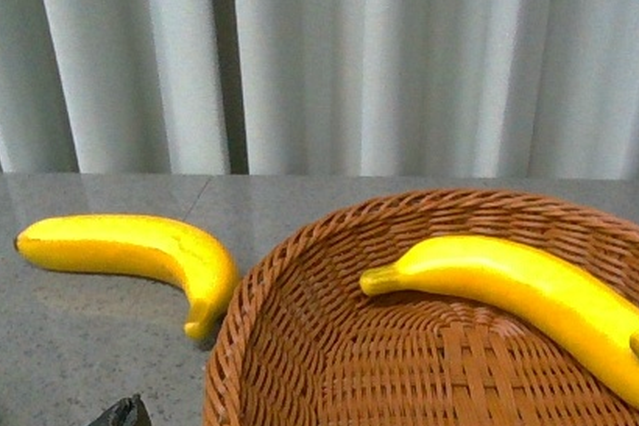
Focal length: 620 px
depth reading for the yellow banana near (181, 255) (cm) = 40.5
